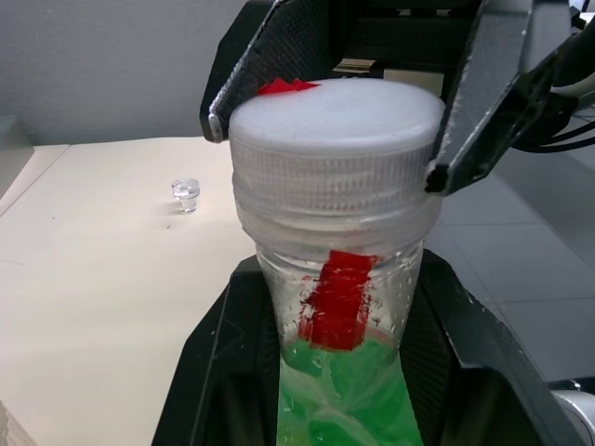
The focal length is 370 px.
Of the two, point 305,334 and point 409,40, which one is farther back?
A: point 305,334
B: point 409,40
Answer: B
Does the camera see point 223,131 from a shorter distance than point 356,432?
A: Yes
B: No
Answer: A
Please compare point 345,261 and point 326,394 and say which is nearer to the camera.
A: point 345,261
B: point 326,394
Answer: A
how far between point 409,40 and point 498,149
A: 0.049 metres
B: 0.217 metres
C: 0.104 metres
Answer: A
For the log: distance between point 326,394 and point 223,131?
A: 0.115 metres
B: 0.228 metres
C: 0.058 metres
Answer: C
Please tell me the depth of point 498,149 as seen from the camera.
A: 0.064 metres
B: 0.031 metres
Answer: A
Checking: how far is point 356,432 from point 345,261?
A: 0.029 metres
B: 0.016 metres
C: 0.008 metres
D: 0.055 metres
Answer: D
